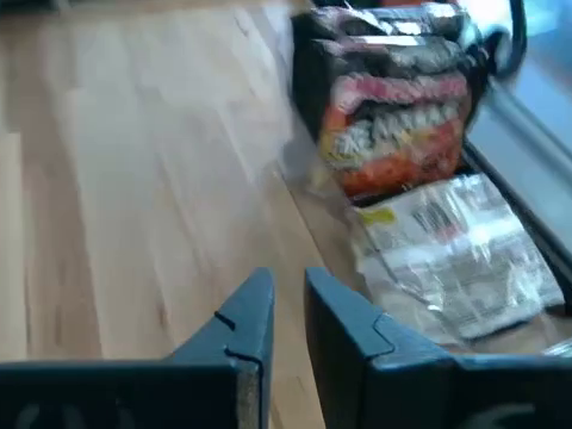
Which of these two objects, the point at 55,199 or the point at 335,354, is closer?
the point at 335,354

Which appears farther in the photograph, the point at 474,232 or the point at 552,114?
the point at 552,114

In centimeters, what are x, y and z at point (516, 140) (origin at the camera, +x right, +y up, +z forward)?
(22.8, 7.4, 40.0)

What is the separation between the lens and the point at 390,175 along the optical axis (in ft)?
1.044

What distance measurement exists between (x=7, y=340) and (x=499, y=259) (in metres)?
0.332

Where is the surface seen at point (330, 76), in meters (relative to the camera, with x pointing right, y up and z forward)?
(0.030, 0.093, 0.264)

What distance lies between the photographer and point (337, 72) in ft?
0.866

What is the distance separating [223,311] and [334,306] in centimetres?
2.2

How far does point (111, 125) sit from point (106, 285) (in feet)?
0.530

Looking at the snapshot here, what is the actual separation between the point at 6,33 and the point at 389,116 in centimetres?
42.2

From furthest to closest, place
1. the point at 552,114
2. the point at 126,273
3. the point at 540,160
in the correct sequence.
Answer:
the point at 552,114 > the point at 540,160 > the point at 126,273

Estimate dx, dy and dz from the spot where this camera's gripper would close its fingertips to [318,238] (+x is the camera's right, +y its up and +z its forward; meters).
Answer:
(0.023, -0.001, 0.198)

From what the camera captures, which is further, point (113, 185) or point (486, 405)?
point (113, 185)

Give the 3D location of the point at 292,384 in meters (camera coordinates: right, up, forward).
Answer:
(0.004, -0.106, 0.242)

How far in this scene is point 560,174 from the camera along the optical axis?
14.92 inches

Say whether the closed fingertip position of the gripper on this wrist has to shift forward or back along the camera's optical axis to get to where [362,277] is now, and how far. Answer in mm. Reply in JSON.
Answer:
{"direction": "forward", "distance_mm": 182}

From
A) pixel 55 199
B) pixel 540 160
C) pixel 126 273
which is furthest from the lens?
pixel 540 160

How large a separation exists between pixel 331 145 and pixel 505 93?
283mm

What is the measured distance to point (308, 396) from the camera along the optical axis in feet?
0.788

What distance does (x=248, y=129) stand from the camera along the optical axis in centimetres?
36.7

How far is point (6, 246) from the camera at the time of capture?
0.264 metres

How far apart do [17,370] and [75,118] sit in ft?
1.216

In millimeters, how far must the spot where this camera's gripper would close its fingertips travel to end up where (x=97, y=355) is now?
186

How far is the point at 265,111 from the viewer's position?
38.5 cm

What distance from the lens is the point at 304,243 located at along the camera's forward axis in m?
0.303

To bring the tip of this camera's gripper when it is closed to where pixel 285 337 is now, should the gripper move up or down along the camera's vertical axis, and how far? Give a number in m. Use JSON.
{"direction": "down", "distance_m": 0.064}

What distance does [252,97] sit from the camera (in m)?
0.396
